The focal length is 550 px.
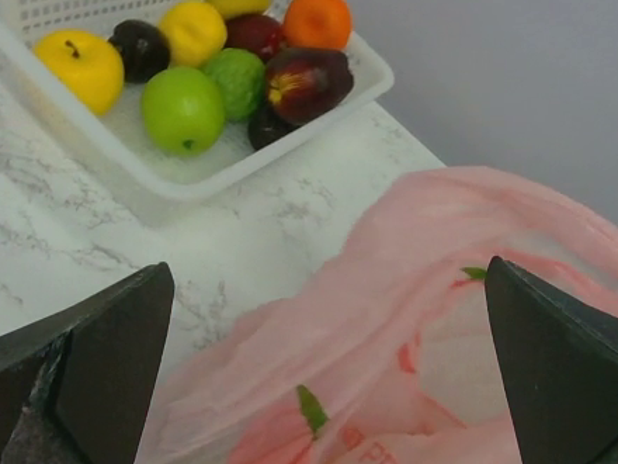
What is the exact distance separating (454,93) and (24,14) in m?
0.53

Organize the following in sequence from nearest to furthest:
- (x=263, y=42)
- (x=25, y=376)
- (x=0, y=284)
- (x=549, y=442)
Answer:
1. (x=25, y=376)
2. (x=549, y=442)
3. (x=0, y=284)
4. (x=263, y=42)

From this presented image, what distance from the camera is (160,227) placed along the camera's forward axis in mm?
498

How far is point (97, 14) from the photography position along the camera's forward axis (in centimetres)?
54.4

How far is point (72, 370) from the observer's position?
96 mm

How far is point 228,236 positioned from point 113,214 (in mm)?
104

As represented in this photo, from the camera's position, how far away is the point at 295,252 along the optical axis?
1.793 ft

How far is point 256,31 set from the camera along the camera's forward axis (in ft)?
1.98

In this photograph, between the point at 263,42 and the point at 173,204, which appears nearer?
the point at 173,204

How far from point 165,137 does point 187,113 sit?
0.03 m

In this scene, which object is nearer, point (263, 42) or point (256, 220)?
point (256, 220)

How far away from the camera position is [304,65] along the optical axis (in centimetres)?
51.1

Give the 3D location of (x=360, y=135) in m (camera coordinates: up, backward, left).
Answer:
(0.123, -0.697, -0.065)

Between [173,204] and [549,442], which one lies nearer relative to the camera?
[549,442]

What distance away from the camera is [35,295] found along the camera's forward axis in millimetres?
424

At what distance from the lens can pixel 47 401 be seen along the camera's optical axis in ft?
0.29

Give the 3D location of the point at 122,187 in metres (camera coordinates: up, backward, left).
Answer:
(0.038, -0.470, 0.157)

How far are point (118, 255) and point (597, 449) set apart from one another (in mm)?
435

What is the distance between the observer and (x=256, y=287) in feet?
1.66

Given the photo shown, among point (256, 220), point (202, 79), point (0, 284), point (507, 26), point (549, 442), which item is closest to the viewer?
point (549, 442)

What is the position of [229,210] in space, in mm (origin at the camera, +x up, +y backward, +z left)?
(22, -545, 78)

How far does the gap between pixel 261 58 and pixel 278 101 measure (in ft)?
0.34

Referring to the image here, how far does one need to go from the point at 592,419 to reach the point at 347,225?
50.9cm
